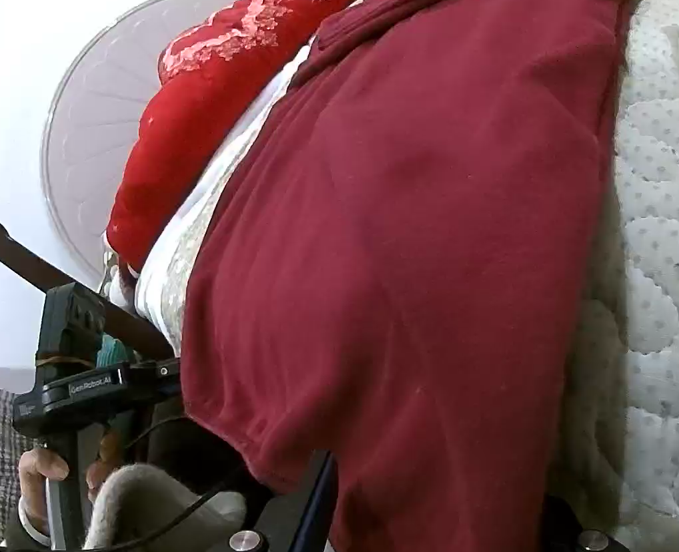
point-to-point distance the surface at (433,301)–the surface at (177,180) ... 25.1 inches
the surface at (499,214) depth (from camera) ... 3.6 inches
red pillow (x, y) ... (231,57)
